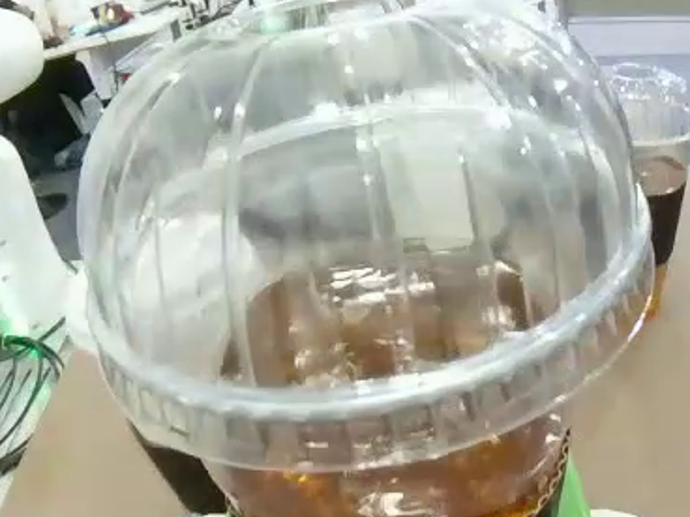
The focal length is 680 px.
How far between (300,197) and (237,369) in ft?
0.07

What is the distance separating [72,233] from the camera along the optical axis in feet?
9.50

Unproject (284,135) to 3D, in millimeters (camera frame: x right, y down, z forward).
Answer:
(-7, -15, 80)

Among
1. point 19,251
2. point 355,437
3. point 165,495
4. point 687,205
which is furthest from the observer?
point 19,251

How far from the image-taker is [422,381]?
72 millimetres

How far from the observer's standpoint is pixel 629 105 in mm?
377

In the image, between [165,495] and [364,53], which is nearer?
[364,53]

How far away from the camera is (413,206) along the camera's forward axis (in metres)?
0.08

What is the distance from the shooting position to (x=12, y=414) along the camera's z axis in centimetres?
69.5

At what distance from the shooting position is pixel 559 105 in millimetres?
82

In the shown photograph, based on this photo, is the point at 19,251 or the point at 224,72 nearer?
the point at 224,72

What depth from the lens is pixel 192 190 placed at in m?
0.08

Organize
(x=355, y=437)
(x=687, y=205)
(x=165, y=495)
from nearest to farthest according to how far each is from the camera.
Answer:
(x=355, y=437)
(x=165, y=495)
(x=687, y=205)

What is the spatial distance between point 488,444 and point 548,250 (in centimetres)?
2.6

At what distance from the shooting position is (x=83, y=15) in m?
2.18

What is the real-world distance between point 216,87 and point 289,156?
0.01 meters

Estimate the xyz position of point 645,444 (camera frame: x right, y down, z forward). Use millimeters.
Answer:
(174, 109, 358)

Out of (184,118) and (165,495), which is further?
(165,495)

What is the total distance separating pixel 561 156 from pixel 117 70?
287.1 centimetres

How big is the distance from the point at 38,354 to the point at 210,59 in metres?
0.79

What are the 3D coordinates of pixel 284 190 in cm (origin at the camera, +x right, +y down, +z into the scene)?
(-0.7, -0.8, 7.9)

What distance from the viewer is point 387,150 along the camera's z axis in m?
0.08

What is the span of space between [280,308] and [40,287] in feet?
2.72
